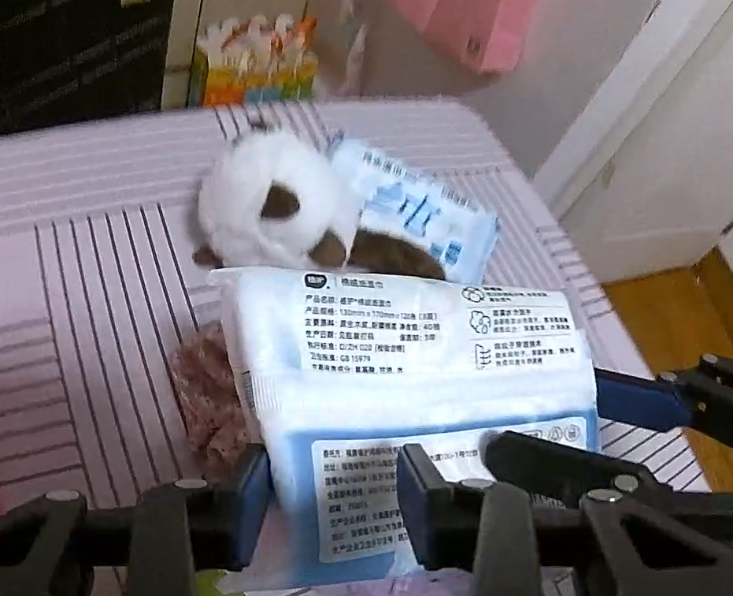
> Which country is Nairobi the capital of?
Kenya
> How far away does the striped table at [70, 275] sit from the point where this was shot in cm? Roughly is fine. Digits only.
27
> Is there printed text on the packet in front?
Yes, the packet in front has printed text on it.
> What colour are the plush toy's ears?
The plush toy's ears are brown.
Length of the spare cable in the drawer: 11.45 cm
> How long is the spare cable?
The spare cable is 11.45 cm long.
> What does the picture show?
Dark gripper fingers are at a blue and white tissue packet, with a plush toy, another packet and a crumpled brownish-pink item on a striped surface behind it.
